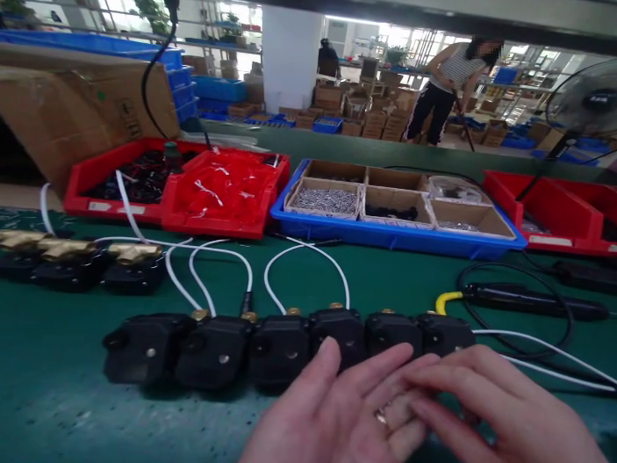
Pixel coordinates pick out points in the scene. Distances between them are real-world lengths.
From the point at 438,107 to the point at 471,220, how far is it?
245.8cm

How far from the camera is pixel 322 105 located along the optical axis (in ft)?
10.632

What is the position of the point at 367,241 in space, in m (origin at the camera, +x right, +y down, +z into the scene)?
(0.105, 0.022, 0.477)

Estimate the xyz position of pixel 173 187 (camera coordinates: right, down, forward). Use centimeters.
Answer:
(-21.1, -9.6, 45.9)

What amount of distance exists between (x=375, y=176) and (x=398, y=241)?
10.10 inches

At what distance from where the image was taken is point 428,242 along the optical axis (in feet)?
1.500

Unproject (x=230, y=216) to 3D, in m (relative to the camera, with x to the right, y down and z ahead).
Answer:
(-0.123, -0.034, 0.462)

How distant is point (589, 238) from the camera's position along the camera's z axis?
0.470m

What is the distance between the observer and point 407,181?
2.071 ft

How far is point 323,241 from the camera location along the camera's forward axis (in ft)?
1.638

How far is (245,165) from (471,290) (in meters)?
0.466

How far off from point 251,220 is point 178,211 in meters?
0.115

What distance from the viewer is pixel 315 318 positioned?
29.9 cm

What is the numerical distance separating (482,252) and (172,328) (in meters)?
0.468

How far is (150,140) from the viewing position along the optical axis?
23.54 inches

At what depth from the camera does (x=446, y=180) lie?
58.8 cm

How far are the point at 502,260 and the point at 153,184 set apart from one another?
0.650 meters

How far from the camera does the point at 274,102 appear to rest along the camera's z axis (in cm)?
316.7
